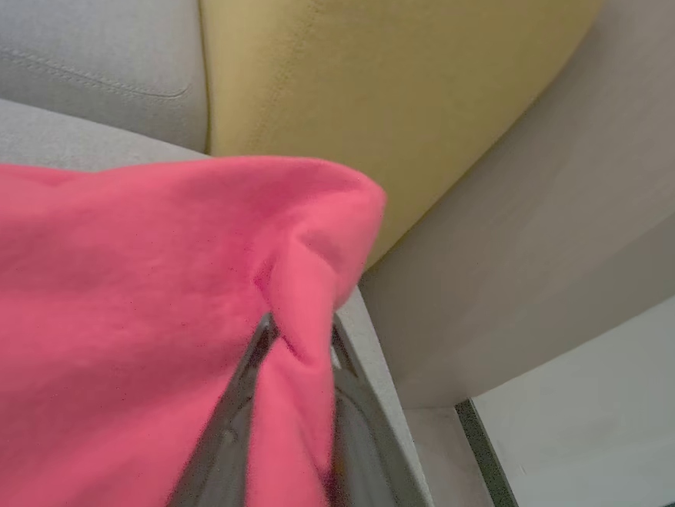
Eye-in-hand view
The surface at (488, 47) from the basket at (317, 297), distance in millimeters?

No basket in this image

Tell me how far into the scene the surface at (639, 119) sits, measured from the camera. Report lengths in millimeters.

400

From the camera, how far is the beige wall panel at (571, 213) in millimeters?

442

